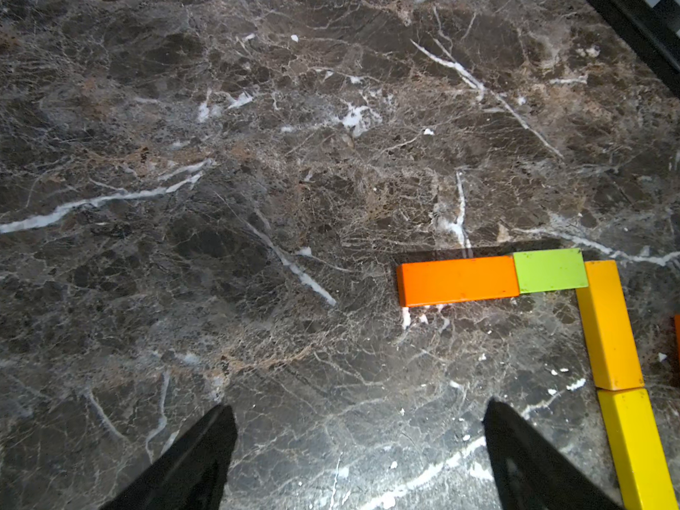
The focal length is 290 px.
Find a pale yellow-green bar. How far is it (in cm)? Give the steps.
Location: (648, 497)
Edge pixels: (614, 460), (662, 447)
Size in pixels = sqrt((662 - 614)^2 + (460 - 447)^2) = 50 px
Actual size: about 3.4 cm
Depth = focal length * actual size / size in pixels = 290 * 3.4 / 50 = 19.7 cm
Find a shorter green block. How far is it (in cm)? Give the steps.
Location: (550, 270)
Edge pixels: (549, 250), (552, 290)
Size in pixels = sqrt((552 - 549)^2 + (290 - 250)^2) = 40 px
Actual size: about 2.9 cm
Depth = focal length * actual size / size in pixels = 290 * 2.9 / 40 = 21.0 cm
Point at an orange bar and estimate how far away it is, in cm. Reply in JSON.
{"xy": [432, 283], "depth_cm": 20.8}
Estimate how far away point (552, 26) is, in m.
0.294
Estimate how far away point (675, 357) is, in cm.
24.2
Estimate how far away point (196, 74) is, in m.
0.227
